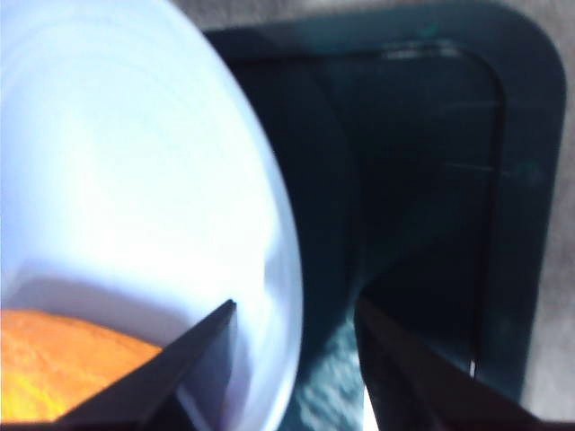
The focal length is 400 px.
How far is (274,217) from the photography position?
0.127m

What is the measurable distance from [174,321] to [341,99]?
4.10 inches

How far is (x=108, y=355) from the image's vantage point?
0.146 m

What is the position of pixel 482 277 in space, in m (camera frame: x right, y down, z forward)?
(0.051, 0.017, 0.111)

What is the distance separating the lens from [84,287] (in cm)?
17.8

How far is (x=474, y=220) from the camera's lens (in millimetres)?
110

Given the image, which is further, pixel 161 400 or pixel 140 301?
pixel 140 301

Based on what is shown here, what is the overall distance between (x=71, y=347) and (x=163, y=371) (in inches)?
3.59

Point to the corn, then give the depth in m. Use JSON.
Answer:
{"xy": [54, 359], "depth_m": 0.147}

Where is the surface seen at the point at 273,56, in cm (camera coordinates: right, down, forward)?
(-0.6, -4.9, 12.4)

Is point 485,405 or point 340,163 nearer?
point 485,405

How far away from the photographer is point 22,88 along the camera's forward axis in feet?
0.535

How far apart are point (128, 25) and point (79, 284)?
112 mm

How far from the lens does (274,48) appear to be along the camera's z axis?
12.3 cm

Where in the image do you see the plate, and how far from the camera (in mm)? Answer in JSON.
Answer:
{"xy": [135, 180], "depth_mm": 155}

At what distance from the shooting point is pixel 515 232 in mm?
105

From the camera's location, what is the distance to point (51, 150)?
0.564 ft

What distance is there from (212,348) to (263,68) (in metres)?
0.085
